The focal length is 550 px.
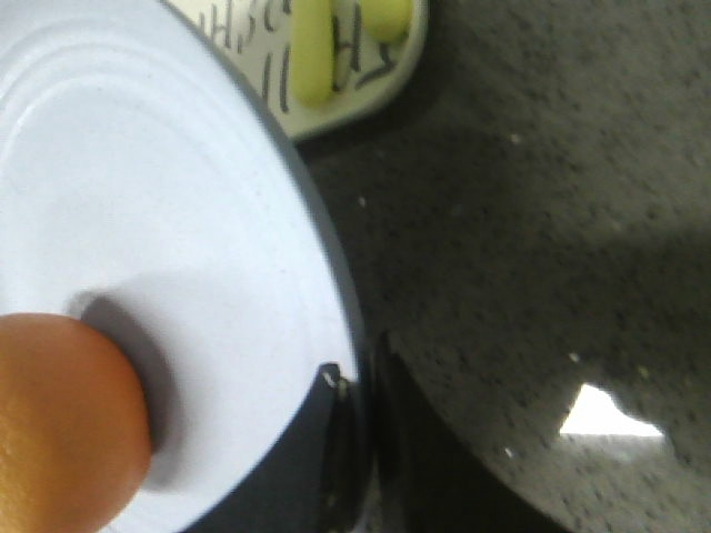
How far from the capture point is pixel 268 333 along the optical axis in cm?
14.1

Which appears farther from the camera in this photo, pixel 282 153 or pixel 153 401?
pixel 153 401

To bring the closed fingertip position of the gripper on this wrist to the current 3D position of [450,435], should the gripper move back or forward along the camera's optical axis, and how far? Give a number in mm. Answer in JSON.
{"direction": "back", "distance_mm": 33}

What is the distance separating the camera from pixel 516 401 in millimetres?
179

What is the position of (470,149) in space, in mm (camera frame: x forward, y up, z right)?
(190, 36, 41)

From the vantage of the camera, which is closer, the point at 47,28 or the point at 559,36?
the point at 47,28

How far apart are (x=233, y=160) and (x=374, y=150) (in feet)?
0.297

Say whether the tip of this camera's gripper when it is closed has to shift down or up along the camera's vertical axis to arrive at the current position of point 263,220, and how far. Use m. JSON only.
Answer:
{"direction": "up", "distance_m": 0.040}

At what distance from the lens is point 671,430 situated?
15.4 centimetres

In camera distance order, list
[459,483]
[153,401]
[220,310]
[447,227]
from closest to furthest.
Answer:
1. [459,483]
2. [220,310]
3. [153,401]
4. [447,227]

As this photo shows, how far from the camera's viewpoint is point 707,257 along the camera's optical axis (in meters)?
0.149

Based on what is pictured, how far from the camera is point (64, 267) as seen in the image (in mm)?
185

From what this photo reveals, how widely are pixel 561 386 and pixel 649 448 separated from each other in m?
0.028

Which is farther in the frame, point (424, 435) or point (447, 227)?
point (447, 227)

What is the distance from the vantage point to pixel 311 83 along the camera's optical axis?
221 mm

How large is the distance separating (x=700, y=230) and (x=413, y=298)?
91 millimetres

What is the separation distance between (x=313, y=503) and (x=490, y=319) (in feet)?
0.422

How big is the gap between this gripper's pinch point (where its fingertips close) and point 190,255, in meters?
0.067

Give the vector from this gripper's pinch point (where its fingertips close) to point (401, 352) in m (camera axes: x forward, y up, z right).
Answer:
(0.088, -0.005, 0.016)

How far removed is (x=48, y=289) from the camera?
0.632 feet

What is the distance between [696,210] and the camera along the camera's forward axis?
151mm

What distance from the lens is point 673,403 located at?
0.154 metres

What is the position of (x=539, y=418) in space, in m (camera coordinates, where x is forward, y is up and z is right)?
(0.175, -0.052, 0.059)

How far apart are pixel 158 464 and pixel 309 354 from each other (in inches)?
3.13

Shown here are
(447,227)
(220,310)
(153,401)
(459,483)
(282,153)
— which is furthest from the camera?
(447,227)

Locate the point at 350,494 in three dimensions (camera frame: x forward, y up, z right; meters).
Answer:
(0.068, -0.030, 0.000)

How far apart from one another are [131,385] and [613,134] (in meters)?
0.163
